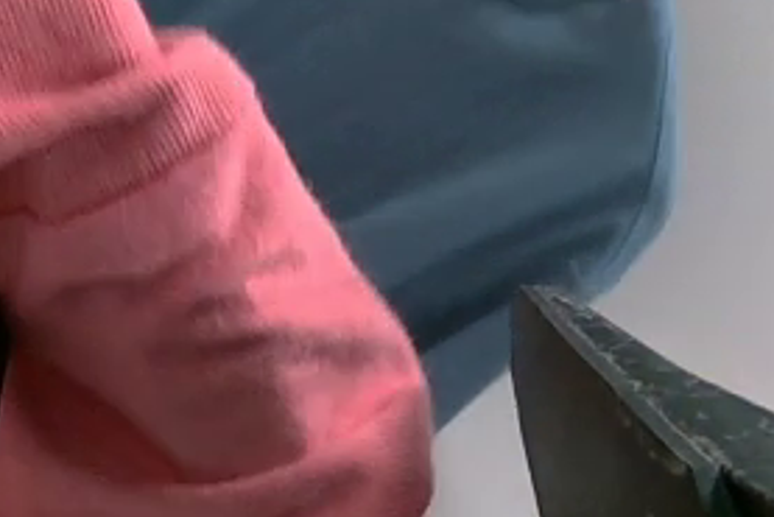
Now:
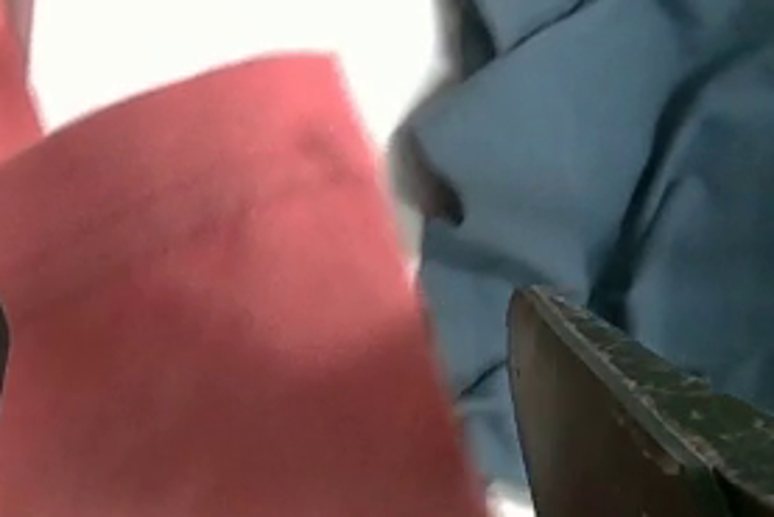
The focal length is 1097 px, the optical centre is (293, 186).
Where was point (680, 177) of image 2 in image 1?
hidden
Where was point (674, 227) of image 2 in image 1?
hidden
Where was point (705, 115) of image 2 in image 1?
hidden
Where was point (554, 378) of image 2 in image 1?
on the gripper
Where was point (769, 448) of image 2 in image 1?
on the gripper
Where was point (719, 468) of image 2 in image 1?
on the gripper
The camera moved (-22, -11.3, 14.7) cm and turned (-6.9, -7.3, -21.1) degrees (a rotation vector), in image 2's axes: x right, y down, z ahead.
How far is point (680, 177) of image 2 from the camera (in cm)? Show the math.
Same point in image 1: hidden, so can't triangulate
Depth ≈ 61.2 cm
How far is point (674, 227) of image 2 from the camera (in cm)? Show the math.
Same point in image 1: hidden, so can't triangulate
Depth ≈ 59.7 cm
